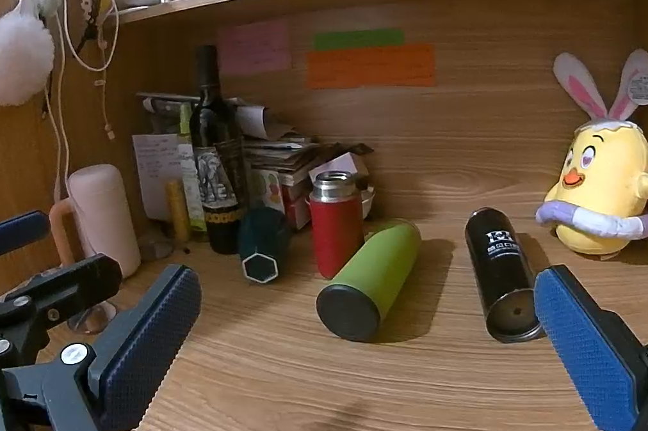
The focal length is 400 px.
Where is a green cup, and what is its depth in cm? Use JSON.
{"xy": [371, 279], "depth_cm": 36.2}
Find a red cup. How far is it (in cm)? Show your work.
Position in the image: (336, 224)
Opposite edges: (312, 226), (363, 221)
Size in the image = sqrt((363 - 312)**2 + (226 - 221)**2) = 51 px
True size ~ 6.0 cm
Depth = focal length * true size / size in the image = 400 * 6.0 / 51 = 47.1 cm
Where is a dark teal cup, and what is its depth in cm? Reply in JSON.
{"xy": [262, 246], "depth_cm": 45.4}
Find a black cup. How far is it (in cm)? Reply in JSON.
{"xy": [501, 275], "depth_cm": 34.8}
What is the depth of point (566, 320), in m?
0.087
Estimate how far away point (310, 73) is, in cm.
63.6
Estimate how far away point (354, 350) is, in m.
0.341
